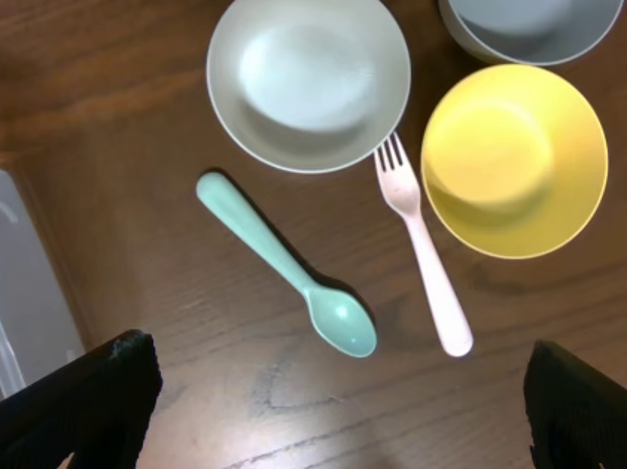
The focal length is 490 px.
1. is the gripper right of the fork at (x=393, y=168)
Nope
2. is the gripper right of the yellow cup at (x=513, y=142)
Nope
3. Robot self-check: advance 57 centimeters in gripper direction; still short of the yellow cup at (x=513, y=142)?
Nope
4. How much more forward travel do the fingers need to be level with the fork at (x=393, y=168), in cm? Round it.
24
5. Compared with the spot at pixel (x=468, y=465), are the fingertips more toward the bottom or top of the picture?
Top
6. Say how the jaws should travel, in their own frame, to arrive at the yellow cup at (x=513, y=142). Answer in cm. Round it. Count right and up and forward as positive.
(12, -3, 25)
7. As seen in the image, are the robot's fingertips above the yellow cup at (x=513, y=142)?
Nope
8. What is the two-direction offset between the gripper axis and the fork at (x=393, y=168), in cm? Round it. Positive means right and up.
(4, -5)
